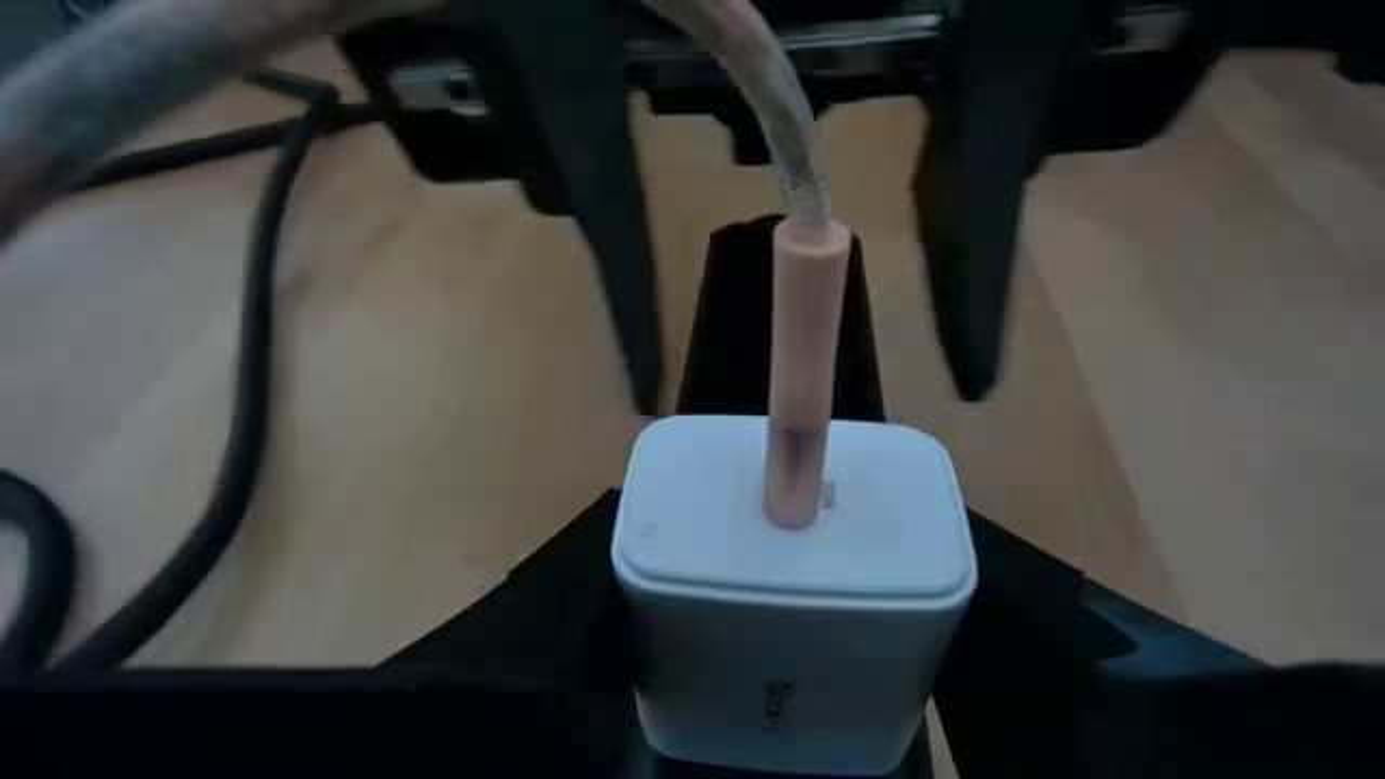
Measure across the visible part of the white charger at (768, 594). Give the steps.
Real span ~ 3.7 cm
Edges: (621, 586), (965, 605)
Span in the image = sqrt((965 - 621)**2 + (605 - 586)**2) = 345 px
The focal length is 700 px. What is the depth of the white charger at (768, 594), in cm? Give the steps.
Depth = focal length * real span / span in the image = 700 * 3.7 / 345 = 7.5 cm
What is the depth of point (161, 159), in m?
0.325
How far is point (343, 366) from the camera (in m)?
0.238
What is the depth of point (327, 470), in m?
0.208
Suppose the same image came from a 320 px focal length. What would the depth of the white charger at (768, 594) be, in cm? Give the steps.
Depth = focal length * real span / span in the image = 320 * 3.7 / 345 = 3.4 cm
